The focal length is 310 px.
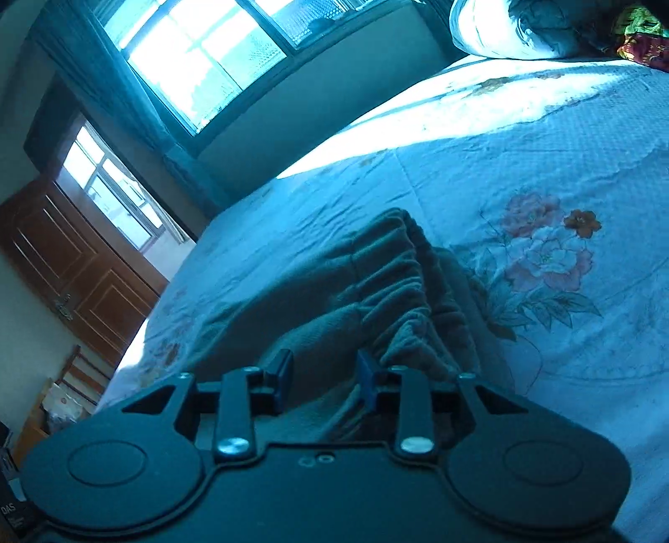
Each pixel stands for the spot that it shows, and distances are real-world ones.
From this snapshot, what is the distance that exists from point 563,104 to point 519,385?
40.8 cm

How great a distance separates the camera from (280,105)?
1.505 metres

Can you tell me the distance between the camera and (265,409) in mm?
92

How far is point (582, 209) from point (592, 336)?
114mm

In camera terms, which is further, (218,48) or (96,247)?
(96,247)

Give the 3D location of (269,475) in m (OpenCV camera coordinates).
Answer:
(-0.011, 0.035, 0.049)

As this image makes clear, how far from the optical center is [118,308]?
2.030 meters

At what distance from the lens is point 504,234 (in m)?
0.221

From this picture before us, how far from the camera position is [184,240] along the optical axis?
12.072 ft

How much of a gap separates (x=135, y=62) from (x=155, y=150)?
2.447ft

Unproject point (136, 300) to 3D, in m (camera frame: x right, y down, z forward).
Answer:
(-1.570, 0.137, 2.195)

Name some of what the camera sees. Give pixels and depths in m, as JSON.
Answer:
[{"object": "wooden door", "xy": [75, 259], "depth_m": 1.822}, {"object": "gathered waistband", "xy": [402, 284], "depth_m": 0.153}, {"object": "pants", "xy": [335, 293], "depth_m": 0.188}]

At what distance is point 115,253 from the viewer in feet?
7.133

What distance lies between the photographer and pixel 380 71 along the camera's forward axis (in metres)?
1.364

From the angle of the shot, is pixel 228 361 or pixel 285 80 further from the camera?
pixel 285 80

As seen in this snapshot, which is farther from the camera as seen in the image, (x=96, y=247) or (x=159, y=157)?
(x=96, y=247)

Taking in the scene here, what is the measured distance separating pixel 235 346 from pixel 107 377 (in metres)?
2.241

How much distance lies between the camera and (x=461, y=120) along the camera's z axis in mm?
447
